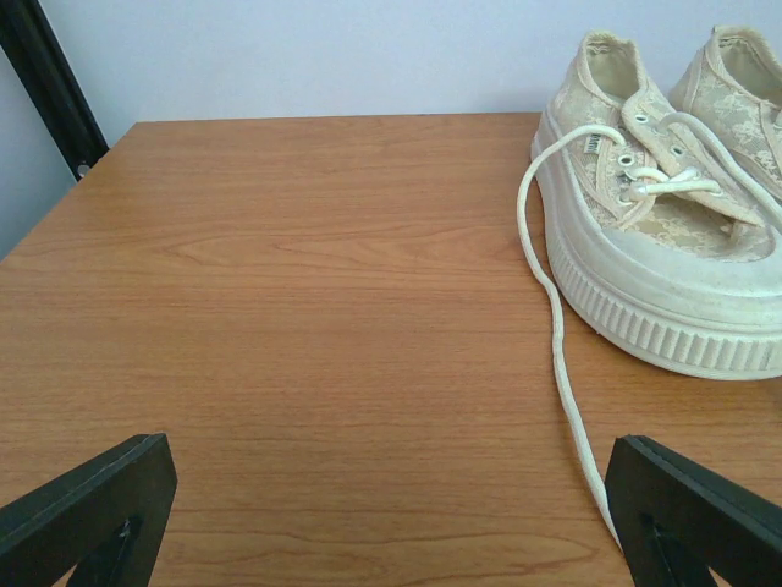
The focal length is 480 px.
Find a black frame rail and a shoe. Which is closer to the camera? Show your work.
Black frame rail: pixel (28, 42), depth ≈ 38.2 cm
Shoe: pixel (728, 88), depth ≈ 29.6 cm
Depths: 29.6 < 38.2
Closer to the camera: shoe
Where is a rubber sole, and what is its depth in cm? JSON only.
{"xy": [675, 345], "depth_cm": 20.2}
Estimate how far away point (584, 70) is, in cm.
30.2
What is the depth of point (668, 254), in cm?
20.4
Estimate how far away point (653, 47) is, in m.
0.398
